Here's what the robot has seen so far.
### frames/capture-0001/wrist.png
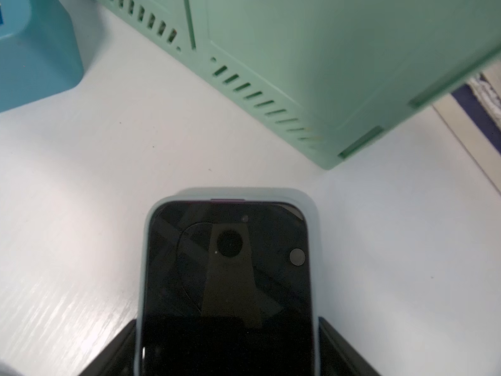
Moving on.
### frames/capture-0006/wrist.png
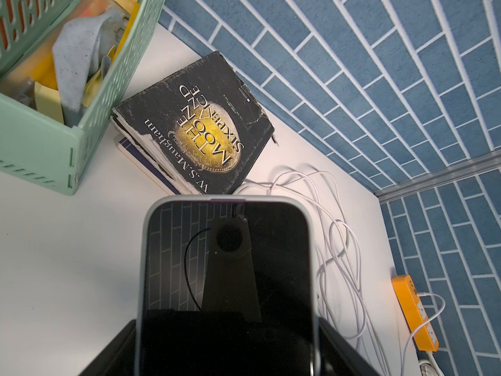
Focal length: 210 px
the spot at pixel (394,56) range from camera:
394mm.
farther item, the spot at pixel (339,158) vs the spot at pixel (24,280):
The spot at pixel (339,158).
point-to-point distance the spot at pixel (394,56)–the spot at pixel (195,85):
336mm.
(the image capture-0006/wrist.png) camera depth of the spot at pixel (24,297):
128mm.
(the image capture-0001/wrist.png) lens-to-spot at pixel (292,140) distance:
104mm.
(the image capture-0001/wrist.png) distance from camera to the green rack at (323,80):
69mm.
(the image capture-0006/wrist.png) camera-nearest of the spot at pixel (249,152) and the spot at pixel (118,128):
The spot at pixel (118,128).
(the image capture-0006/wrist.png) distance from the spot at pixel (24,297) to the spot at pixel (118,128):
151mm.
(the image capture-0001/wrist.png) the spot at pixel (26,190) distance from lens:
92mm.
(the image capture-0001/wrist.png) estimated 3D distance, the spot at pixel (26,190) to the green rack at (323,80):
138mm.
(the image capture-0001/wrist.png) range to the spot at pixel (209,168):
106mm.
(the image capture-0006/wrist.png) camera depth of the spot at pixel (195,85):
279mm.
